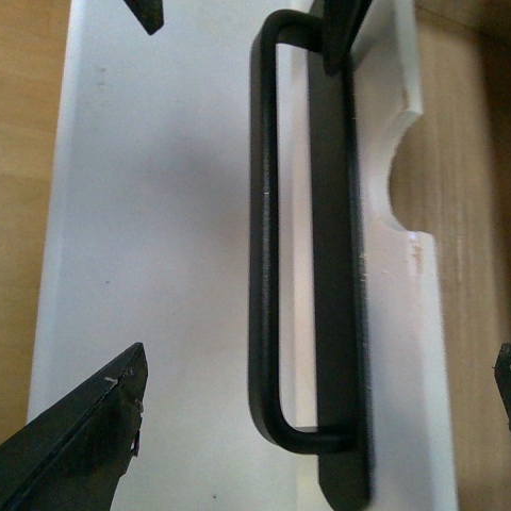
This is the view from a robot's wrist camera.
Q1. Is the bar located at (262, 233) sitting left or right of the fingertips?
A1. left

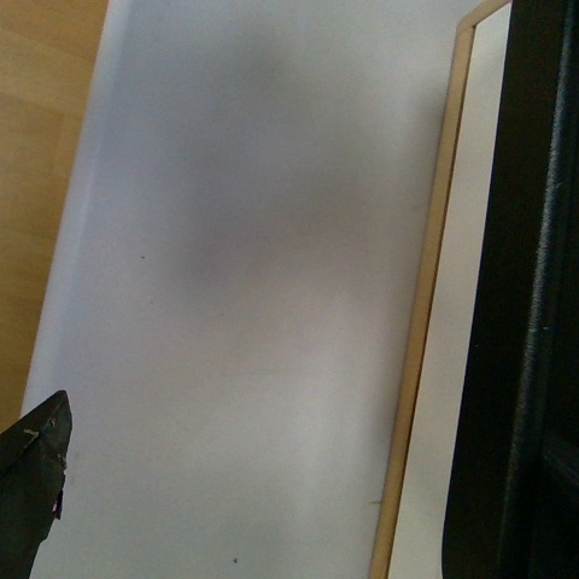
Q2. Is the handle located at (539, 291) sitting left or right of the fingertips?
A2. right

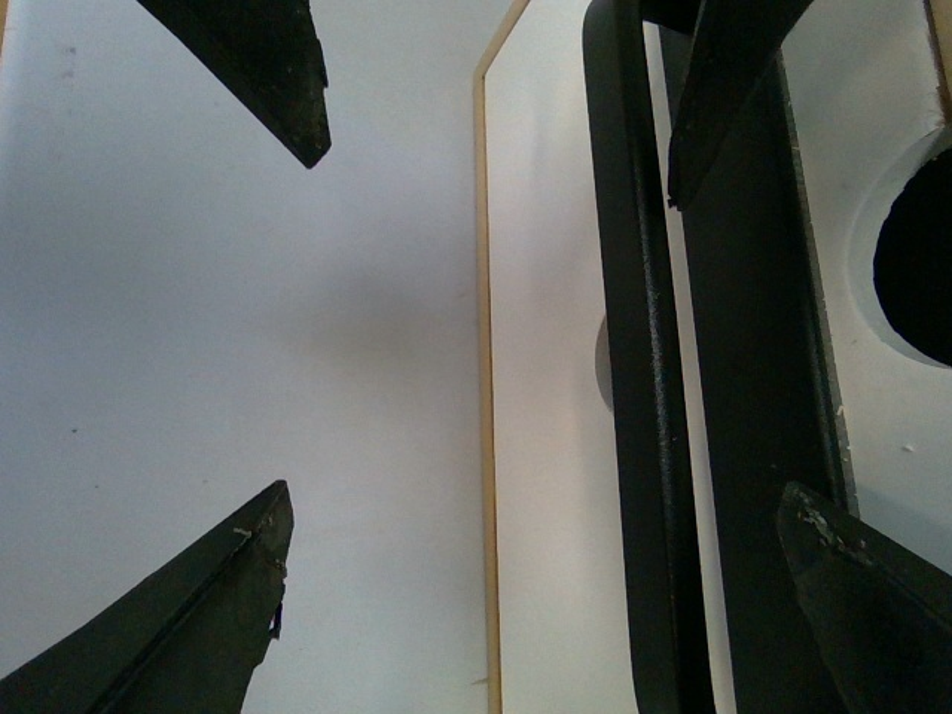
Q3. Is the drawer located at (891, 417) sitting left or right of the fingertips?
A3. right

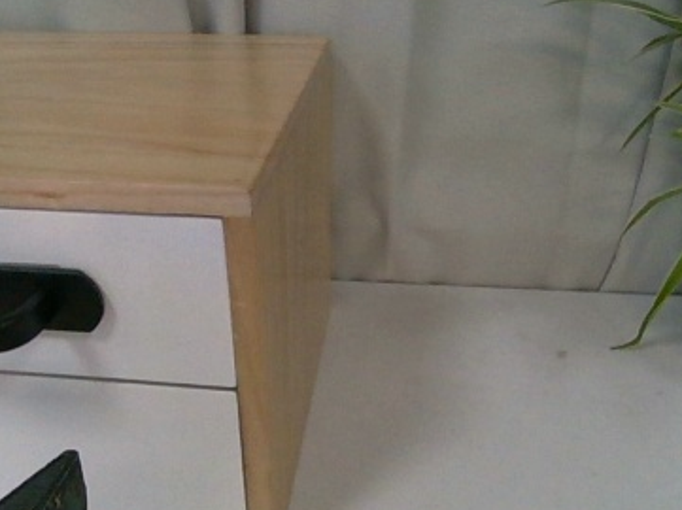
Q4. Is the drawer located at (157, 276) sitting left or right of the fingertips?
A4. left

